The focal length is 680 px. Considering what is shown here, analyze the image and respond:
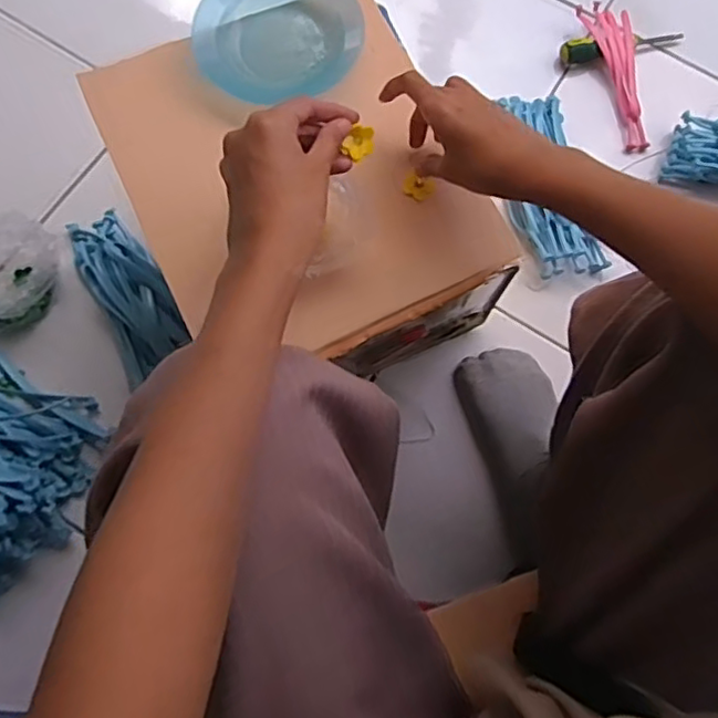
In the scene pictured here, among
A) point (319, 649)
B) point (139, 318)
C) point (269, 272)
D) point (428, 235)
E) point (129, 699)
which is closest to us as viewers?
point (129, 699)

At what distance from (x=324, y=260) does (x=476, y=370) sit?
11.05 inches

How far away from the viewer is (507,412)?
2.215 ft

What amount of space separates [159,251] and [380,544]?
253 millimetres

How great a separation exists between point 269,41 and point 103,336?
1.231 feet

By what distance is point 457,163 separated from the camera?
0.417 metres

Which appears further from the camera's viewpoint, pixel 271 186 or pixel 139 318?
pixel 139 318

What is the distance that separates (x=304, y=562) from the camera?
1.184 feet

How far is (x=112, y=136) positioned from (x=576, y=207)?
1.122 feet

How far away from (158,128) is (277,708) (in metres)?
0.375

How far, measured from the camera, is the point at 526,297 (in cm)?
73.0

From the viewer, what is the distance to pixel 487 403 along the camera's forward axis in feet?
2.245

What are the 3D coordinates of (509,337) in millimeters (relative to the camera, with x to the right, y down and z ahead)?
(159, -30, 715)

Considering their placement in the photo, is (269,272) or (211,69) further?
(211,69)

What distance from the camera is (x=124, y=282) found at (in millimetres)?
711

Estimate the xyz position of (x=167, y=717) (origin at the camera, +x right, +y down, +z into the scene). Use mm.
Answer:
(-61, 112, 261)

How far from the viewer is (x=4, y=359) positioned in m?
0.720

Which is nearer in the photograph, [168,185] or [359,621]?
[359,621]

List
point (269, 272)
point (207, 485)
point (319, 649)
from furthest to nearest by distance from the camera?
1. point (319, 649)
2. point (269, 272)
3. point (207, 485)

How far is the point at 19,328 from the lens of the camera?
720 millimetres

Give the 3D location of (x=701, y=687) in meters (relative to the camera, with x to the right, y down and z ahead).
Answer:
(0.198, 0.180, 0.423)

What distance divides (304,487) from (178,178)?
0.264 m

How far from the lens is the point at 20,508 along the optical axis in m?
0.635
